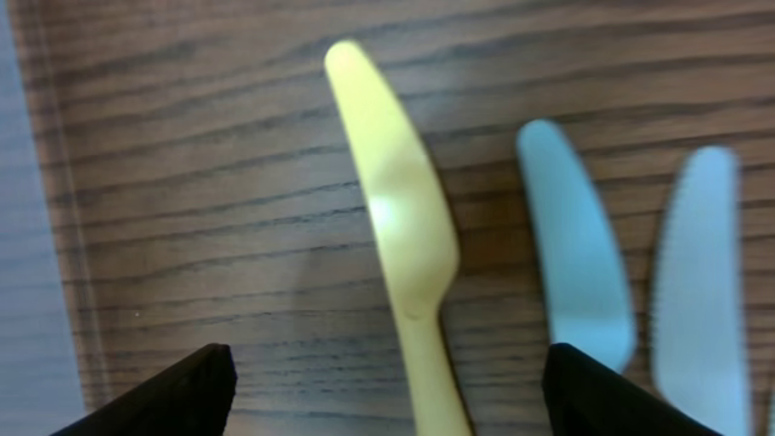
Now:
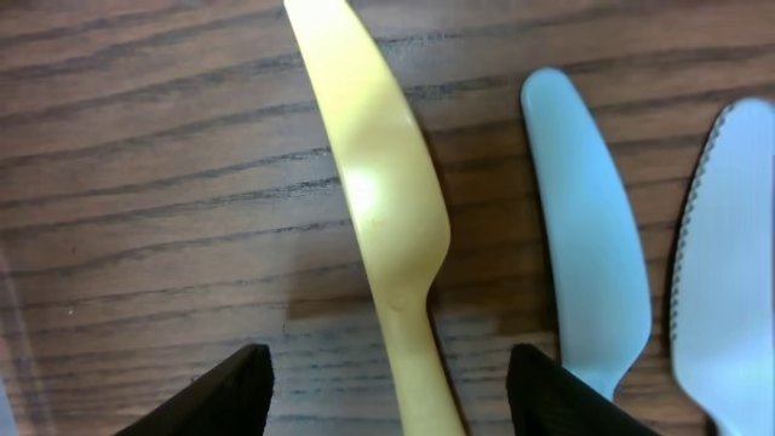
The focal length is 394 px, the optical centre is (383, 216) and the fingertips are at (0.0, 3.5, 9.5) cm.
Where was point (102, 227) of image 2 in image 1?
[168, 243]
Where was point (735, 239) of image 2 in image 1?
[704, 264]
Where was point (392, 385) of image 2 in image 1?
[407, 387]
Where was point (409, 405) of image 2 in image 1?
[422, 406]
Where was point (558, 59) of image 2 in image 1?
[548, 112]
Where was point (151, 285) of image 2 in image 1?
[205, 293]
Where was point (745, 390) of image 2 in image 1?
[712, 389]
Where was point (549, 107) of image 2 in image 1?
[539, 150]
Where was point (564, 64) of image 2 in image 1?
[554, 116]
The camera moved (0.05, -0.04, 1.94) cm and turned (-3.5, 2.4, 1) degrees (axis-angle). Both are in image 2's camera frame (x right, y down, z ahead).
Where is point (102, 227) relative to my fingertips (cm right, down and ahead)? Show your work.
Match in image 1: (168, 243)
Lens distortion: small
With the camera's turn undone = (168, 243) rotated by (3.5, -2.4, -1) degrees = (147, 223)
Parallax in x = 147 − 102 = 45 px
Pixels from centre = 147 − 383 = -236 px
Depth = (focal length × move right − pixels from centre × move ahead) ÷ parallax = (394 × 0.05 − (-236) × 1.94) ÷ 45 = (19.7 − (-457.84)) ÷ 45 = 477.54 ÷ 45 = 10.6 cm
Right of the camera = (x − centre x) × depth ÷ focal length = (102 − 383) × 10.6 ÷ 394 = -7.6 cm
Down from the camera = (y − centre y) × depth ÷ focal length = (227 − 216) × 10.6 ÷ 394 = 0.3 cm
Offset = (right, down, depth) − fingertips = (-7.6, 0.3, 10.6) − (0.0, 3.5, 9.5) = (-7.6, -3.2, 1.1) cm
Is that point where the fingertips would close? no
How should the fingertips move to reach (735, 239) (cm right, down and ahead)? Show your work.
Match in image 1: (704, 264)
Lens distortion: small
With the camera's turn undone = (704, 264) rotated by (3.5, -2.4, -1) degrees = (676, 233)
Parallax in x = 676 − 735 = -59 px
Pixels from centre = 676 − 383 = 293 px
Depth = (focal length × move right − pixels from centre × move ahead) ÷ parallax = (394 × 0.05 − 293 × 1.94) ÷ (-59) = (19.7 − 568.42) ÷ (-59) = -548.72 ÷ (-59) = 9.3 cm
Right of the camera = (x − centre x) × depth ÷ focal length = (735 − 383) × 9.3 ÷ 394 = 8.3 cm
Down from the camera = (y − centre y) × depth ÷ focal length = (239 − 216) × 9.3 ÷ 394 = 0.5 cm
Offset = (right, down, depth) − fingertips = (8.3, 0.5, 9.3) − (0.0, 3.5, 9.5) = (8.3, -3.0, -0.2) cm
Is that point where the fingertips would close? no
